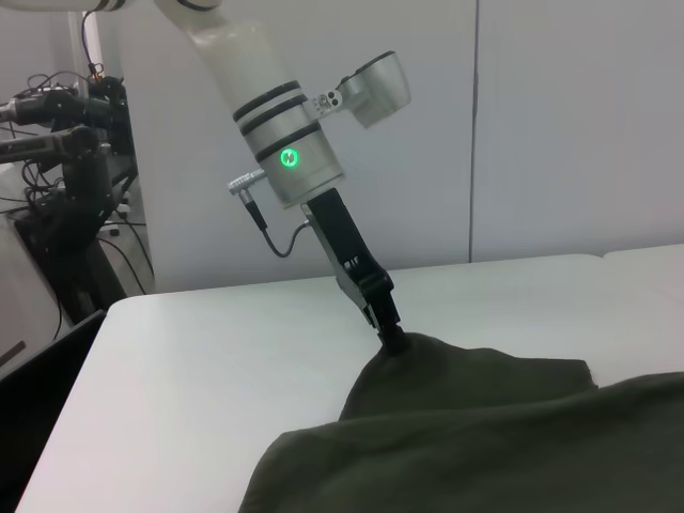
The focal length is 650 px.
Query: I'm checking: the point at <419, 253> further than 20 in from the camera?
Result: Yes.
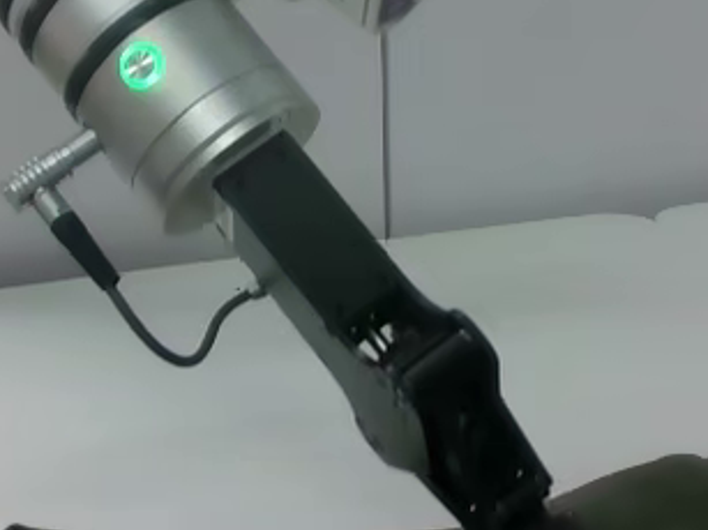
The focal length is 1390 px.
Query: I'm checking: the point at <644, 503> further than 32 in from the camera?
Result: No.
